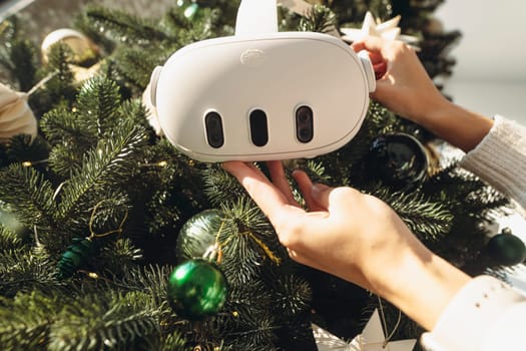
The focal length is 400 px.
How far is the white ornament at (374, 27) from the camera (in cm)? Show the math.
Opposite edges: (341, 37), (418, 39)
Real span ~ 9.8 cm
Span in pixels = sqrt((418 - 341)**2 + (39 - 37)**2) = 77 px
Depth = focal length * real span / span in pixels = 400 * 9.8 / 77 = 50.9 cm
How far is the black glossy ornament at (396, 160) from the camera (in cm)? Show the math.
Opposite edges: (364, 165), (429, 165)
Real span ~ 7.2 cm
Span in pixels = 429 - 364 = 65 px
Depth = focal length * real span / span in pixels = 400 * 7.2 / 65 = 44.3 cm
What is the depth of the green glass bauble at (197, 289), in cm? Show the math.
Opposite edges: (197, 259), (197, 320)
Real span ~ 4.3 cm
Span in pixels = 320 - 259 = 61 px
Depth = focal length * real span / span in pixels = 400 * 4.3 / 61 = 28.2 cm
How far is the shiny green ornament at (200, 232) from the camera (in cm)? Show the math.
Opposite edges: (212, 208), (212, 261)
Real span ~ 4.8 cm
Span in pixels = 261 - 208 = 53 px
Depth = focal length * real span / span in pixels = 400 * 4.8 / 53 = 36.2 cm
